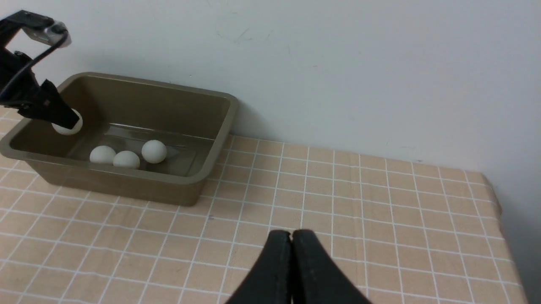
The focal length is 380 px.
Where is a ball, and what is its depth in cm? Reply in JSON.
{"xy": [154, 150], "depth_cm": 63.3}
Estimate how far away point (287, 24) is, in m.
0.573
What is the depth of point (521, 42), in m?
0.535
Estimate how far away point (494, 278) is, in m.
0.540
